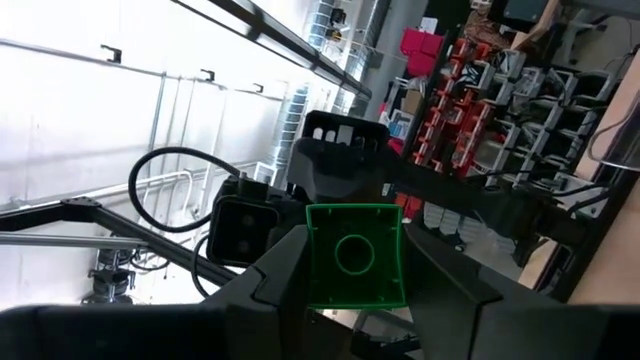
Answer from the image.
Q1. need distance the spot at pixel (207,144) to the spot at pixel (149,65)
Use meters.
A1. 1.095 meters

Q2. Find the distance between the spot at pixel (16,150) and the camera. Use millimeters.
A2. 1750 millimeters

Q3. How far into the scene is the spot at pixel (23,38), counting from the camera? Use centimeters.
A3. 156.8 centimeters

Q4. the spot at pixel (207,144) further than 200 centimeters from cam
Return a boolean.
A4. true

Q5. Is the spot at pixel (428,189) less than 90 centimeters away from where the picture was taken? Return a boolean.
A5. true

